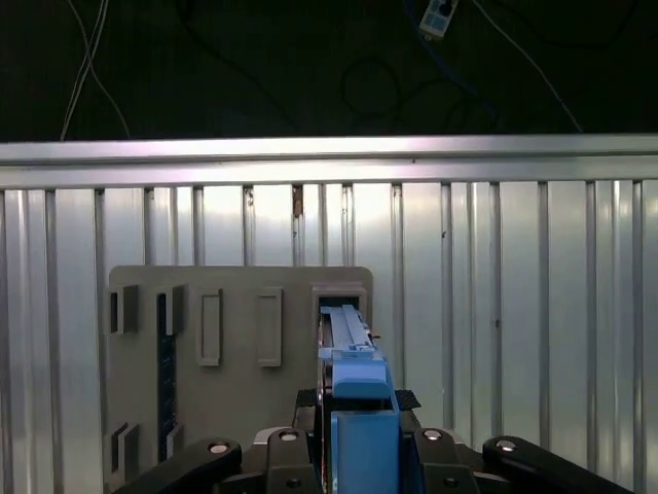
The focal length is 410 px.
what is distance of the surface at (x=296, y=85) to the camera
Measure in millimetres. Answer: 1147 mm
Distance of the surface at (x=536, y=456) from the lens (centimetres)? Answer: 10.4 cm
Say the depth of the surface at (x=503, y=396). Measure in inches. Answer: 13.0 in
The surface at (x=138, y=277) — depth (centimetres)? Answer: 31.9 cm
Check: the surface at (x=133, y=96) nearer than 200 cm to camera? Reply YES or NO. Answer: YES
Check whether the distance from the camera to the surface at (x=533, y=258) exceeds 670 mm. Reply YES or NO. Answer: NO
